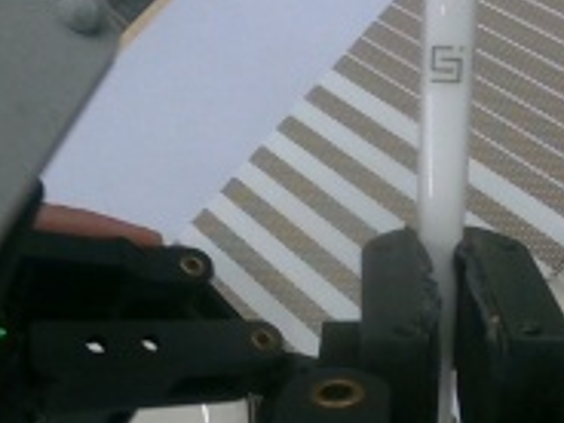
The distance from the camera to the spot at (216, 200) is 0.366 m.
The spot at (194, 191) and the spot at (298, 259) sit about 0.077 m from each other.
Of the spot at (194, 191) and the spot at (16, 400), the shallower in depth is the spot at (16, 400).
The spot at (547, 44) and the spot at (553, 406) differ in depth, and the closer of them is the spot at (553, 406).
The z-distance from the camera to the spot at (298, 259) is 0.333 m.
From the viewpoint of this photo, the spot at (133, 335) is 0.130 m away.
The spot at (547, 44) and the spot at (216, 200) sit about 0.190 m from each other.
